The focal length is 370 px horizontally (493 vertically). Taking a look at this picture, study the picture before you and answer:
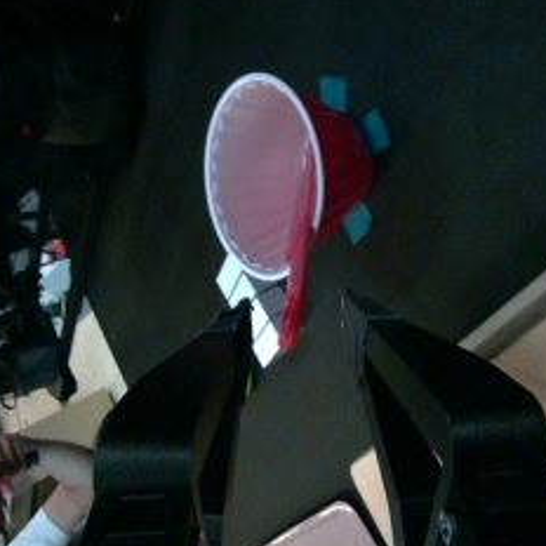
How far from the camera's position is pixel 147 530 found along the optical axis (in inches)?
2.74

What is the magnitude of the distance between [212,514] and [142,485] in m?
0.037

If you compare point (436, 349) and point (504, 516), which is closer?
point (504, 516)

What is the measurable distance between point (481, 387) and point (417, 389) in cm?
1.3

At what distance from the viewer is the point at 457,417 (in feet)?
0.238

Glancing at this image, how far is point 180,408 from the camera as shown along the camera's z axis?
0.264 feet

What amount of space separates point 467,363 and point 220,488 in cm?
7.1

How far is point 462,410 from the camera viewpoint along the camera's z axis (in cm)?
7.4

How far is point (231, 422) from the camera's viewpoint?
0.386 feet

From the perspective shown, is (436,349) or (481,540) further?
(436,349)

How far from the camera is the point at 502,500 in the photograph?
0.069m

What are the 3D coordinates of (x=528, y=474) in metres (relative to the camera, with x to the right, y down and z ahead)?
(0.050, 0.030, 0.071)

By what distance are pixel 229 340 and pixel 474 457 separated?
0.066 m

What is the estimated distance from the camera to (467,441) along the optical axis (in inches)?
2.79

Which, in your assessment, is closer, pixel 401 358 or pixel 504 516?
pixel 504 516

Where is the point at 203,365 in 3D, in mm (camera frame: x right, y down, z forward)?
(-18, 18, 97)

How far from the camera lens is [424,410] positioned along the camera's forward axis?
0.268 feet

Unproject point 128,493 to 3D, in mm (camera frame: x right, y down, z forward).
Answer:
(-28, 32, 72)

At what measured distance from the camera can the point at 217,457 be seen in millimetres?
110

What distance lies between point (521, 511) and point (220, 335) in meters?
0.079
